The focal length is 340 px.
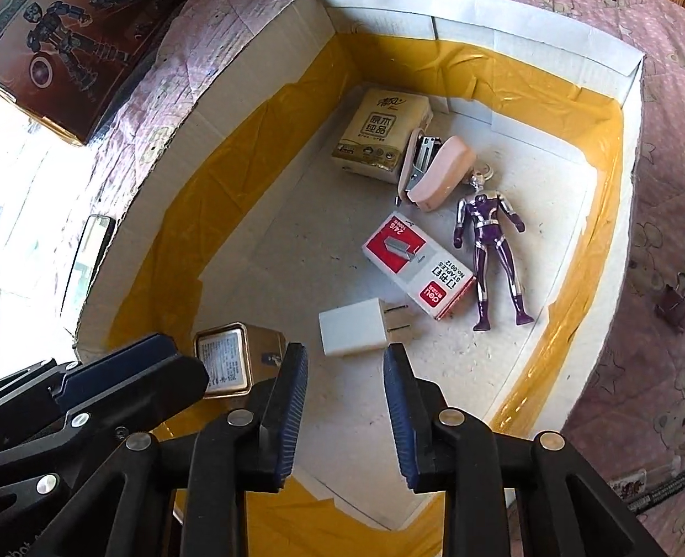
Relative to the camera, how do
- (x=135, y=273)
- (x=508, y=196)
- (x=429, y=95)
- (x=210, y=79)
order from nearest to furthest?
(x=135, y=273) → (x=508, y=196) → (x=429, y=95) → (x=210, y=79)

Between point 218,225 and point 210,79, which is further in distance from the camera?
point 210,79

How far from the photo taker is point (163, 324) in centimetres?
22.9

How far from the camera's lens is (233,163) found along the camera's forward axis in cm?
21.7

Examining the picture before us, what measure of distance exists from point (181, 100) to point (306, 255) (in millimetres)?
333

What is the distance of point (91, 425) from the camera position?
0.237 feet

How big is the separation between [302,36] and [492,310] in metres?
0.232

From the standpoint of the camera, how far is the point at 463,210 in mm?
219

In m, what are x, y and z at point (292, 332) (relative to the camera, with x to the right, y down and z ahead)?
(-0.037, 0.040, 0.249)

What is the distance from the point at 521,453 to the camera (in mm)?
70

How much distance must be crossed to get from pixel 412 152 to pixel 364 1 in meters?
0.115

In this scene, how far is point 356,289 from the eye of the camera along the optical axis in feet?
0.786

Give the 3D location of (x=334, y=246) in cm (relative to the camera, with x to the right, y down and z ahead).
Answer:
(-0.6, -2.4, 25.4)

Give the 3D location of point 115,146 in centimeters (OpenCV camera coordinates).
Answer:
(-37.2, -21.0, 43.3)

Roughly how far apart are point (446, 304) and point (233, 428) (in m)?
0.157

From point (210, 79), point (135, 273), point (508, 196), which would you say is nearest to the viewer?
point (135, 273)

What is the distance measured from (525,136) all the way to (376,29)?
0.136 metres

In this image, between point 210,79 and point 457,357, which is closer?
point 457,357

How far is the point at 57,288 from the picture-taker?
0.413 m

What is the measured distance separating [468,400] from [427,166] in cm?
15.8

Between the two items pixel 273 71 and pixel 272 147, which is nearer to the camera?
pixel 273 71

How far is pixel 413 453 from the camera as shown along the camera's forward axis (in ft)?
0.239

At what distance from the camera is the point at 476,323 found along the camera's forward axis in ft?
0.676
